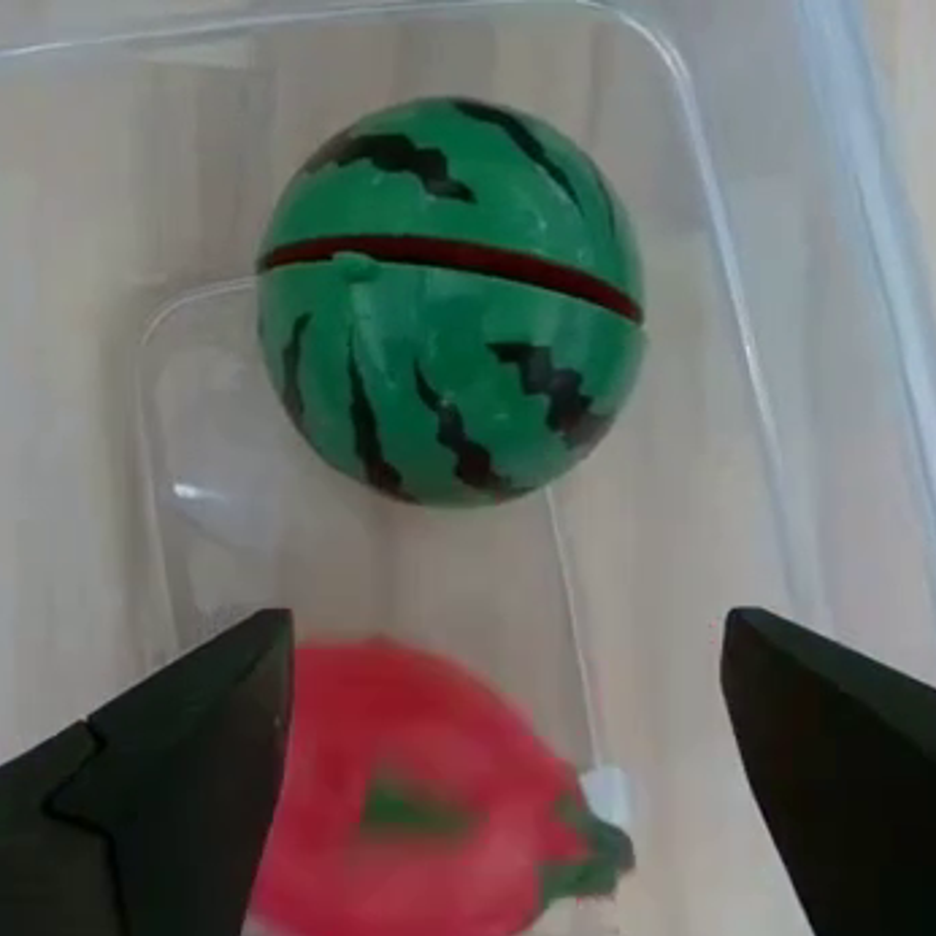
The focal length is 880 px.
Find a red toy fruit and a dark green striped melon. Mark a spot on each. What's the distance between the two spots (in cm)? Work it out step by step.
Red toy fruit: at (436, 837), depth ~ 13.9 cm
Dark green striped melon: at (450, 258), depth ~ 11.5 cm
Offset across the image ~ 8.5 cm
Depth offset = 13.9 - 11.5 = 2.4 cm
Distance = sqrt(offset across the image**2 + depth offset**2) = sqrt(8.5**2 + 2.4**2) = 8.8 cm
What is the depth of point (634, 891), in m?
0.173
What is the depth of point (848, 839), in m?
0.081
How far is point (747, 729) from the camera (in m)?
0.100
